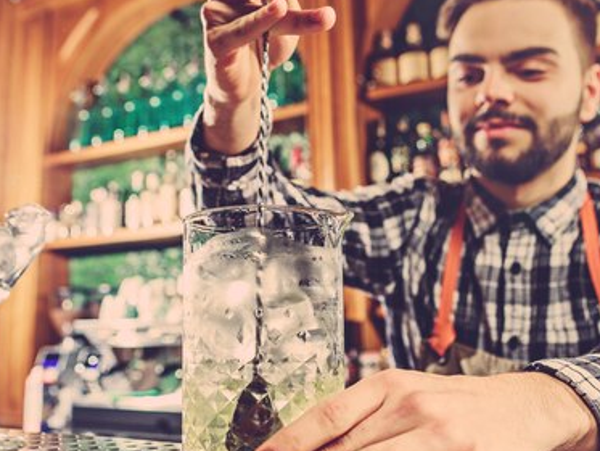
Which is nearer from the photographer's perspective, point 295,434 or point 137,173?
point 295,434

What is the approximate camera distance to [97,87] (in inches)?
138

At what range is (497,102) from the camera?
1622 millimetres

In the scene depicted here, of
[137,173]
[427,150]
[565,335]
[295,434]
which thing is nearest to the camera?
[295,434]

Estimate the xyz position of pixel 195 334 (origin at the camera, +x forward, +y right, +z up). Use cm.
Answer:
(60, -8, -9)

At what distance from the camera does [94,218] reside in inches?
131

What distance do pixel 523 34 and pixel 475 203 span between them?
1.26 ft

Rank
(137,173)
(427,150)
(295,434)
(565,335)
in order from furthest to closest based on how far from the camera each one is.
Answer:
(137,173) > (427,150) > (565,335) > (295,434)

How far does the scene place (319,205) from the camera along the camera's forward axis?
59.4 inches

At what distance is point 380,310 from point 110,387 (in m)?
1.12

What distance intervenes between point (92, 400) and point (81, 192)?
1.28 m

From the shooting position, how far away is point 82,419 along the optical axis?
2.66 metres

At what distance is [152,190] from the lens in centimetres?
324

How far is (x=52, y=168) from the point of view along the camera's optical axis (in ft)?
11.4

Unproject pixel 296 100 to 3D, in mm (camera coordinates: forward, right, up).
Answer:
(2969, -14, 500)

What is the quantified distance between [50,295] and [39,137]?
29.1 inches

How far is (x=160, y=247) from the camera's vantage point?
329 cm

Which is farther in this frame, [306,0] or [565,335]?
[306,0]

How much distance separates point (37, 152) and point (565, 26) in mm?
2551

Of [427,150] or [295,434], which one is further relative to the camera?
[427,150]

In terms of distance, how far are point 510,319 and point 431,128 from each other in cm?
129

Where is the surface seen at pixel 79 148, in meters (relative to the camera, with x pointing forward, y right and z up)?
(3.38, -1.01, 0.35)

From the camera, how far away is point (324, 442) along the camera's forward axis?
1.79 feet
